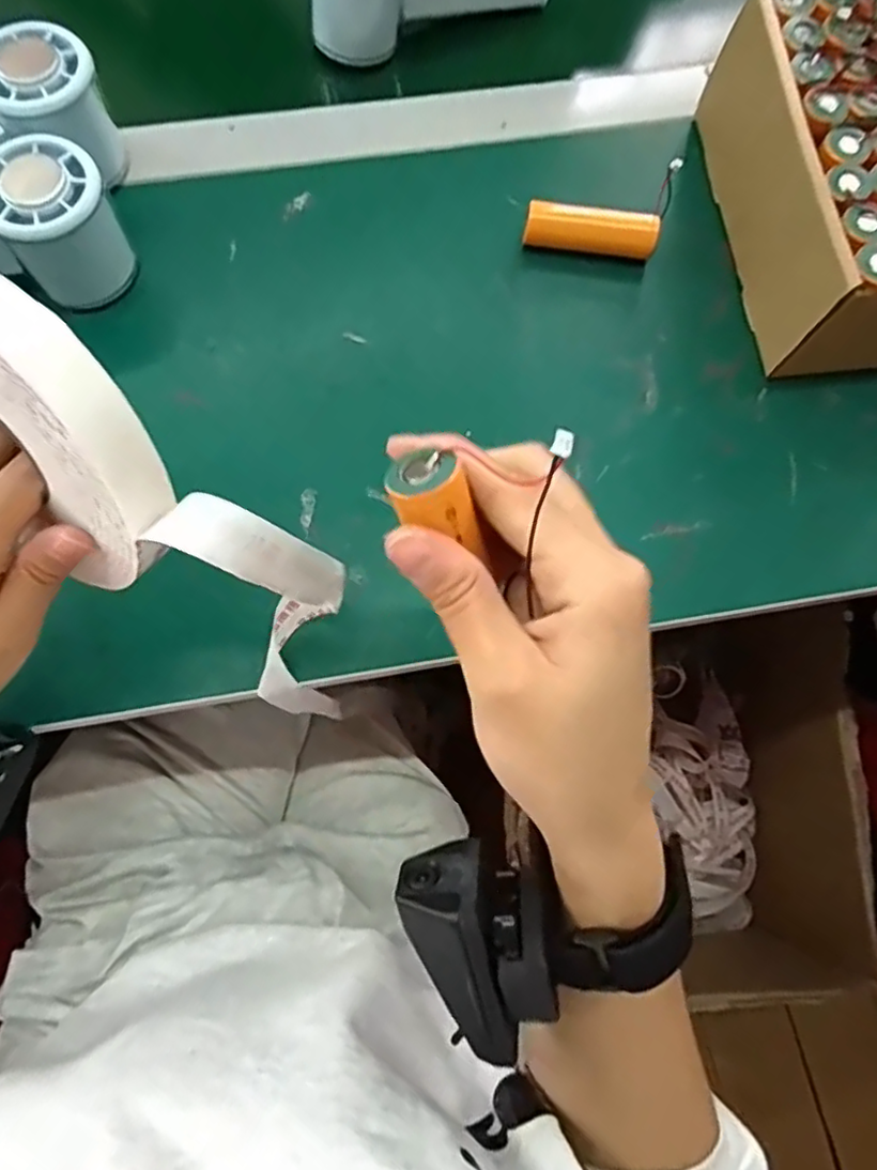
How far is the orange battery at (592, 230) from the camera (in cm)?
37.4
